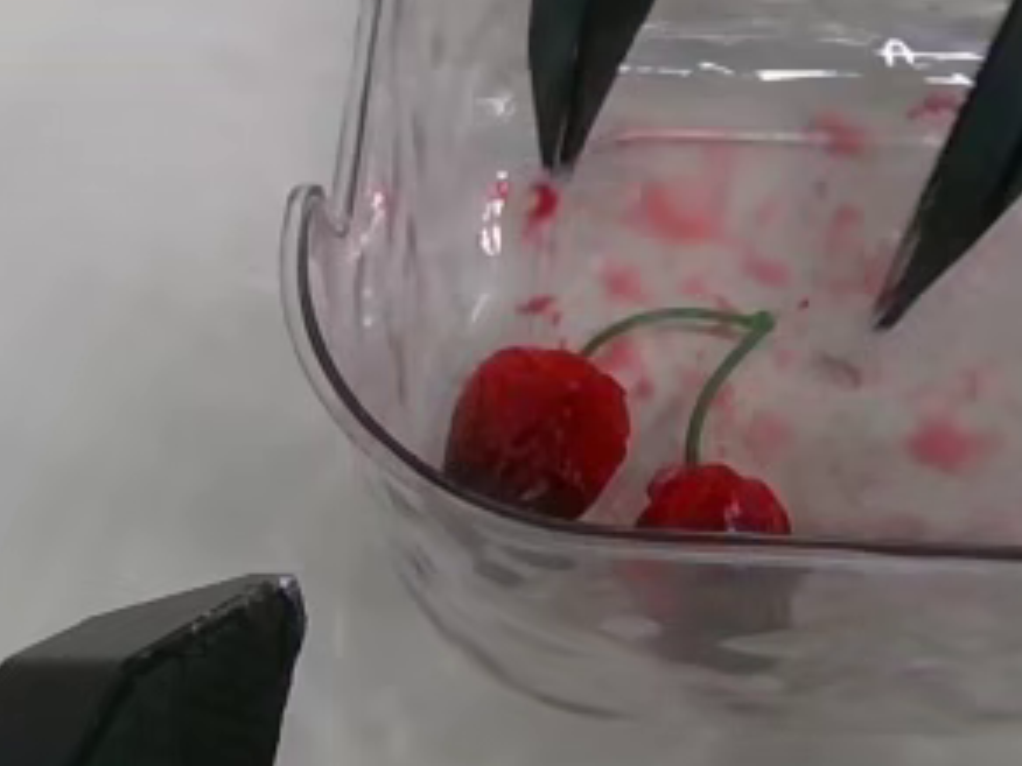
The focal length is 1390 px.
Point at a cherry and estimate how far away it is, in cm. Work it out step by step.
Pixel: (544, 428)
Endpoints: (456, 402), (624, 453)
Size in pixels = sqrt((624 - 456)^2 + (453 - 402)^2) = 176 px
Real size ≈ 2.9 cm
Distance from the camera = focal length * real size / size in pixels = 1390 * 2.9 / 176 = 22.9 cm
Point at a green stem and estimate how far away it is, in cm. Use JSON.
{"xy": [761, 323], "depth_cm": 24.0}
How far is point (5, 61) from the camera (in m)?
0.26
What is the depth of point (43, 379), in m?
0.23
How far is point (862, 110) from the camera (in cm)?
26.4
